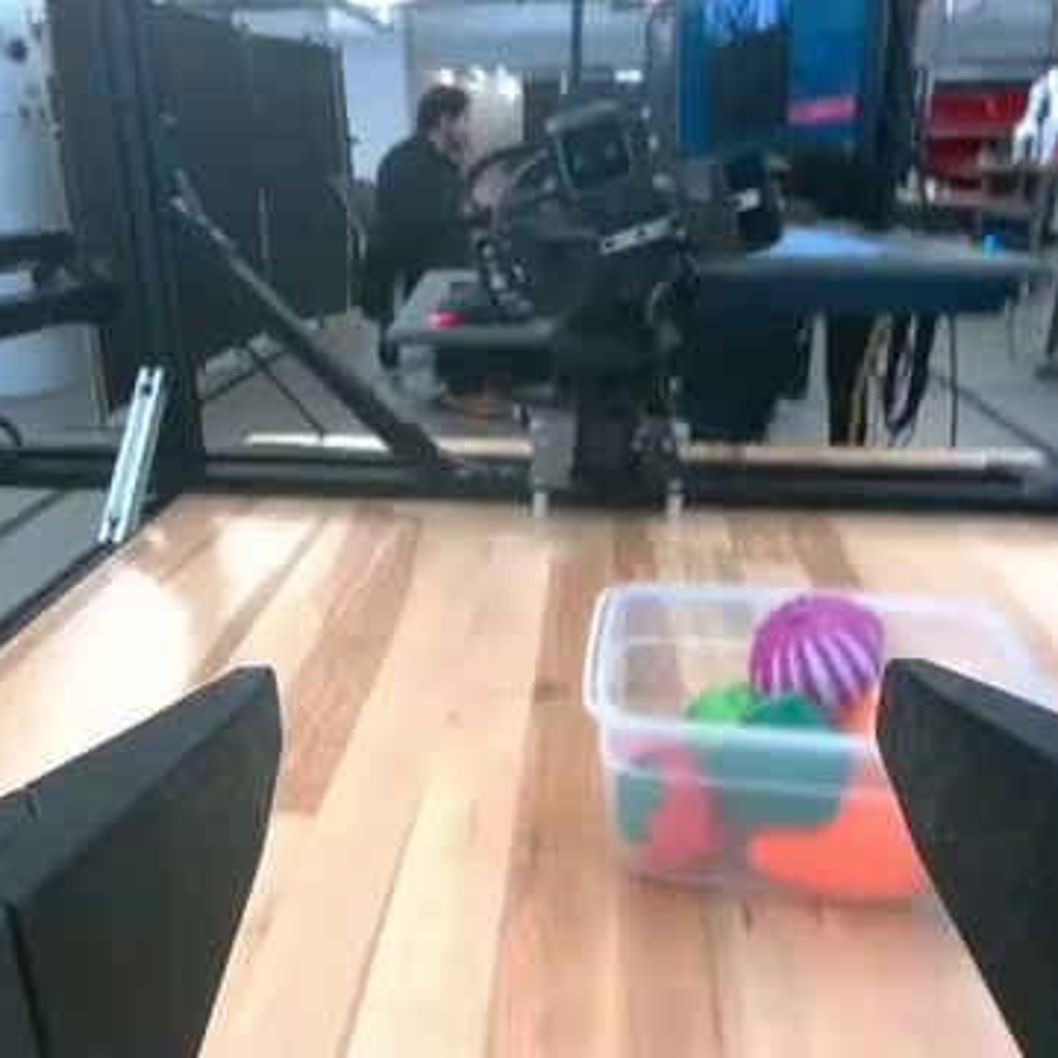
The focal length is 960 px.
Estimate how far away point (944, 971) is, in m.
0.340
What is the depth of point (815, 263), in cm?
111.3
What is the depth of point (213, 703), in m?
0.094
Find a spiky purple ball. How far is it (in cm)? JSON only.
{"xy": [818, 648], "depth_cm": 38.2}
